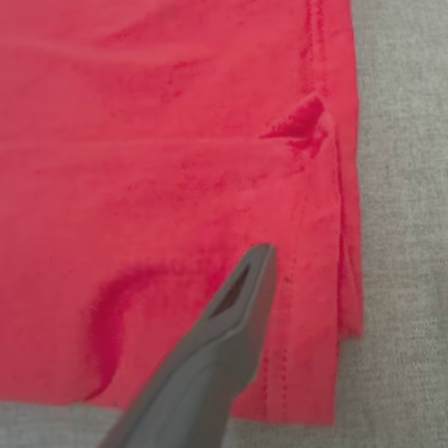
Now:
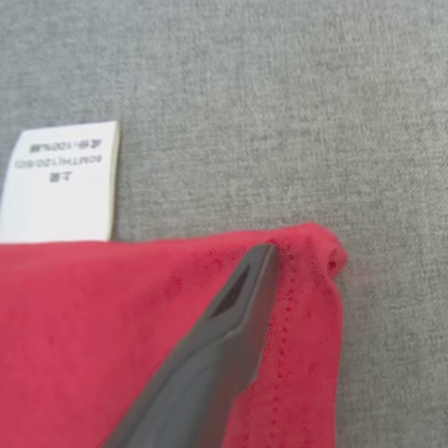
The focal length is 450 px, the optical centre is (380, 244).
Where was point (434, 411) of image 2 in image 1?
[431, 97]
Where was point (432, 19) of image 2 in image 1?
out of view
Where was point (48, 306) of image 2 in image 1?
[204, 39]
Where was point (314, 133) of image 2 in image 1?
out of view
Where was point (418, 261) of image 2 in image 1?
[420, 36]
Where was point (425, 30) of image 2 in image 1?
out of view
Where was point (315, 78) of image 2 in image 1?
out of view
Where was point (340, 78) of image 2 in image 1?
out of view
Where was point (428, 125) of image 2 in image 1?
out of view
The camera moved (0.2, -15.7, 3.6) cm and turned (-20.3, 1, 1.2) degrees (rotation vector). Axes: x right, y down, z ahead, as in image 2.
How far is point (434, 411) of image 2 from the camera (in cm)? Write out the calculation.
Same point in image 1: (431, 97)
Lens distortion: small
Without the rotation = (431, 97) rotated by (20.3, -1, -1.2) degrees = (427, -113)
Disparity in y = -113 - 411 = -524 px
Pixels from centre = -113 - 244 = -357 px
Depth = (focal length * move down - pixels from centre * move ahead) / disparity = (450 * (-15.7) - (-357) * 3.6) / (-524) = (-7065 - (-1285.2)) / (-524) = -5779.8 / (-524) = 11.0 cm
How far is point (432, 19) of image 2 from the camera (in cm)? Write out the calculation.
Same point in image 1: out of view, so can't triangulate
Estimated depth ≈ 12.8 cm
